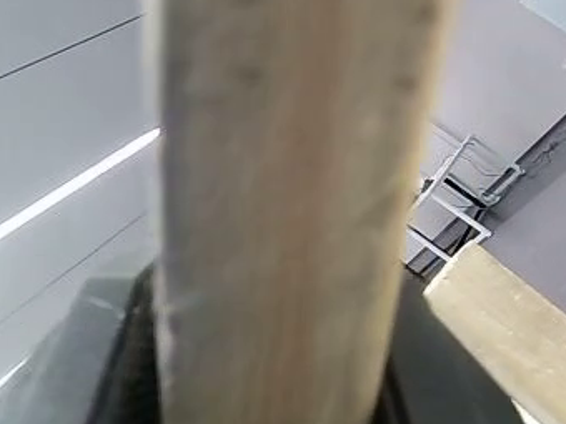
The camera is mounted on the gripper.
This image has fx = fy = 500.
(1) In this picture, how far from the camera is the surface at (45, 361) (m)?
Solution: 0.061 m
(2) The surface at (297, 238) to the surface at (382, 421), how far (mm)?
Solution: 26 mm
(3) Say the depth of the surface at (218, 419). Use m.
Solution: 0.061 m
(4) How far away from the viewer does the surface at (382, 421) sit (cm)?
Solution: 6.2 cm
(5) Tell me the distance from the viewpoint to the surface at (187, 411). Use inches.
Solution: 2.4 in
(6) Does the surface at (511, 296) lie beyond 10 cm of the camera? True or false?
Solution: true
